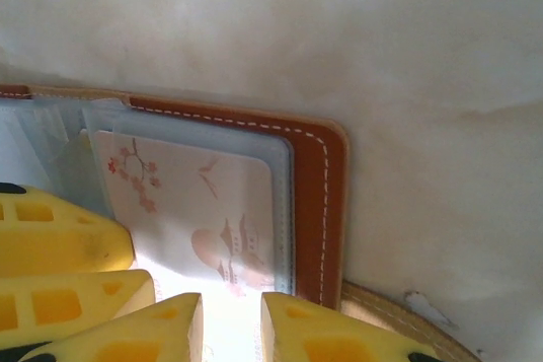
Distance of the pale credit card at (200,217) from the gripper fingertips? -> 0.025 meters.
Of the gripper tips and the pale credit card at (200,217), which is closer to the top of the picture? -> The pale credit card at (200,217).
